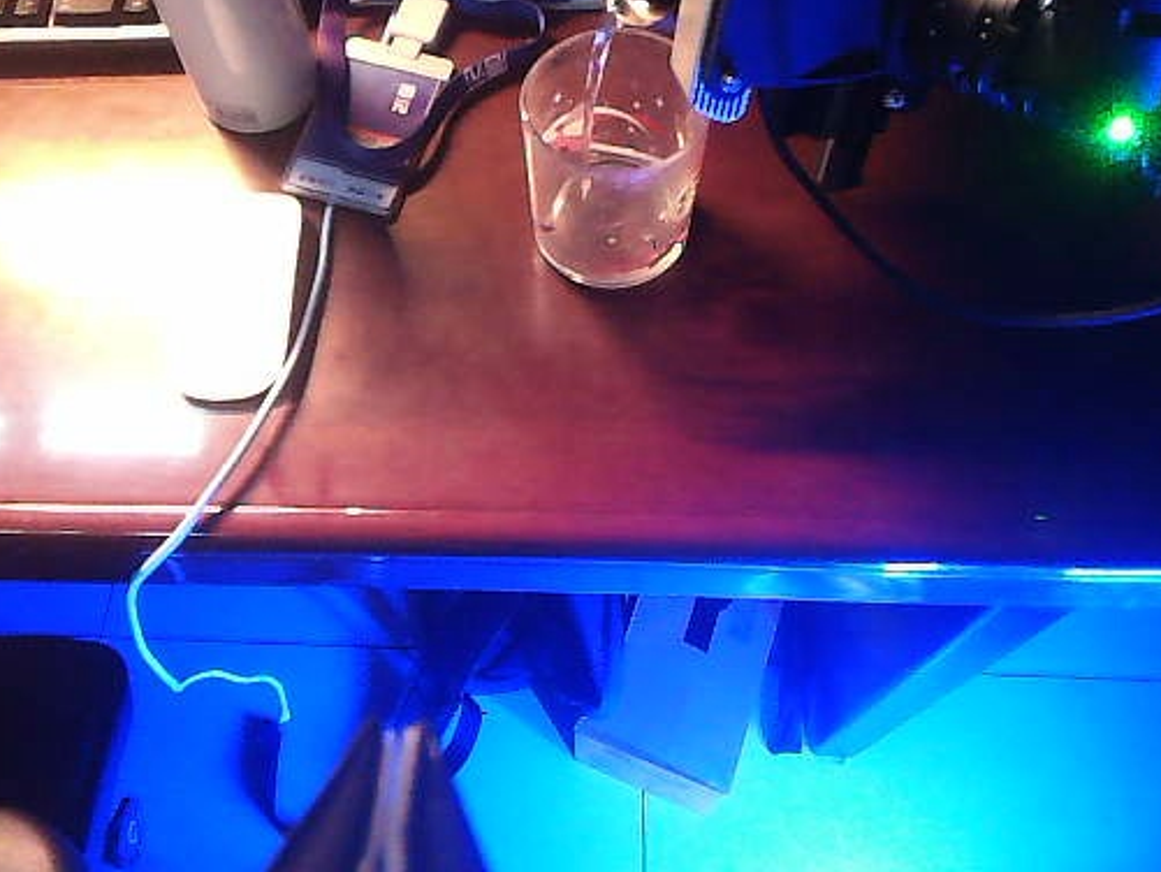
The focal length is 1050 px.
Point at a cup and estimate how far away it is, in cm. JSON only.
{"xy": [612, 186], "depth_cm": 42.7}
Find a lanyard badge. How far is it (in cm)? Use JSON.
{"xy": [385, 93], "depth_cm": 55.3}
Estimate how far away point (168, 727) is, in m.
1.29
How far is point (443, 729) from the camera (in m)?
1.20
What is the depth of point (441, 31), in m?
0.58
